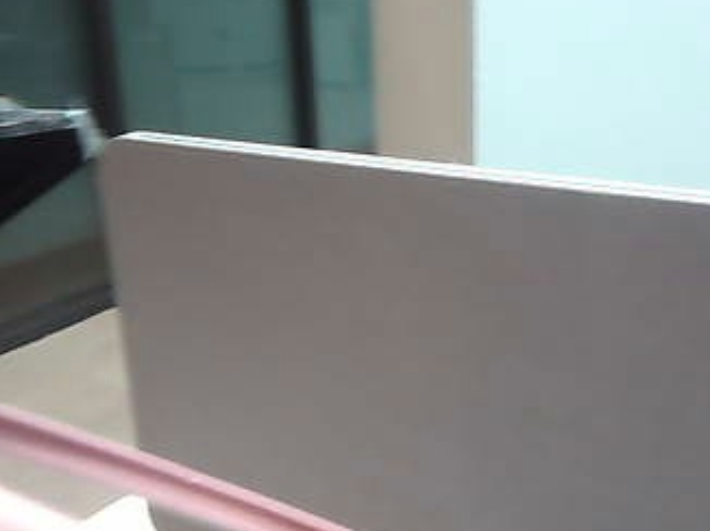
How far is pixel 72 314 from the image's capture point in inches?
130.50

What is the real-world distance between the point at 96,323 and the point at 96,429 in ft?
2.569

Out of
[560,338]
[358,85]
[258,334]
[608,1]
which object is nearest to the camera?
[560,338]

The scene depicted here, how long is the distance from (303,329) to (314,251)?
0.174 feet

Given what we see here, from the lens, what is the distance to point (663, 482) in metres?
0.471

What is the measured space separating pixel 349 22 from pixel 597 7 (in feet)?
8.729

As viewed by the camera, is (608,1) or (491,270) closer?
(491,270)

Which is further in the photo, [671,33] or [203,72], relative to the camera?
[203,72]

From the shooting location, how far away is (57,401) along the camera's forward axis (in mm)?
2758

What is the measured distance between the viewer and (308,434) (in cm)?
61.4

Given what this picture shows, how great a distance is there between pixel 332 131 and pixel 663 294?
12.826 ft

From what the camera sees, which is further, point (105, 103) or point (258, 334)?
point (105, 103)

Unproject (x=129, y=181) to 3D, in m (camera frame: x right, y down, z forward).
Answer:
(-0.146, -0.054, 0.644)

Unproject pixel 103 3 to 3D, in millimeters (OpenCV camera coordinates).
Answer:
(-830, -865, 3317)

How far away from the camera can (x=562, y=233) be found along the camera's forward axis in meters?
0.464

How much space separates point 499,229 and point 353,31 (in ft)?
13.030

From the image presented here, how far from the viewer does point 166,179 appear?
62.3cm

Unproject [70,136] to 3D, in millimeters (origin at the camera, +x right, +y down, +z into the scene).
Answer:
(-69, -31, 243)

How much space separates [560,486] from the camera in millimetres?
509

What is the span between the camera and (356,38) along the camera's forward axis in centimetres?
433.7

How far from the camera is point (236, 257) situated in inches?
23.79

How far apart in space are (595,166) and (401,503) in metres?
1.351

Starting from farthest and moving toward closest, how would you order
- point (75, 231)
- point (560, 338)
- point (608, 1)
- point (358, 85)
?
point (358, 85), point (75, 231), point (608, 1), point (560, 338)
